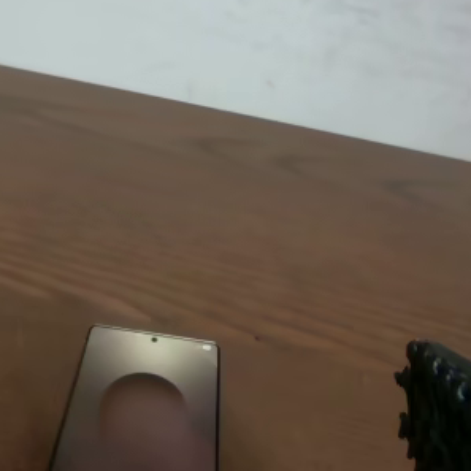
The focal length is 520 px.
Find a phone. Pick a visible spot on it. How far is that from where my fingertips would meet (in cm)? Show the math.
Where the fingertips would meet: pixel (174, 368), depth ≈ 9.5 cm
Phone: pixel (138, 425), depth ≈ 25.8 cm
Forward = object depth - fingertip depth = 25.8 - 9.5 = 16.3 cm
Right of the fingertips ≈ -2.0 cm
Down from the fingertips ≈ 8.7 cm
Total distance = sqrt(forward^2 + right^2 + down^2) = sqrt(16.3^2 + (-2.0)^2 + 8.7^2) = 18.6 cm
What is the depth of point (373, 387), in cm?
30.2
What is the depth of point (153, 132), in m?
0.529
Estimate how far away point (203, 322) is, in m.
0.324
